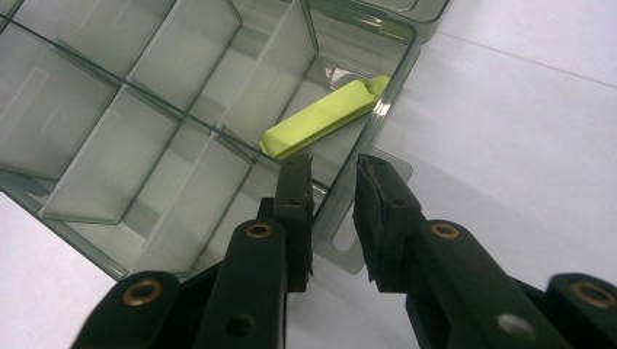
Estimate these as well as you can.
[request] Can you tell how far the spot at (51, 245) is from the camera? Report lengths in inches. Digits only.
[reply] 6.6
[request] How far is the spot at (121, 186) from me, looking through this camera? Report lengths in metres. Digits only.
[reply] 0.152
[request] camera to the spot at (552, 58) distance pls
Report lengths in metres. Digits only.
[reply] 0.139
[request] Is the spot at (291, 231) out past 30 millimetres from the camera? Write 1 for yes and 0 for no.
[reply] 1
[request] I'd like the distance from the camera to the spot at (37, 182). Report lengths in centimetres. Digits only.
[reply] 16.2
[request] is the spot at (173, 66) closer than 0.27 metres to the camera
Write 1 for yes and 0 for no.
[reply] 1
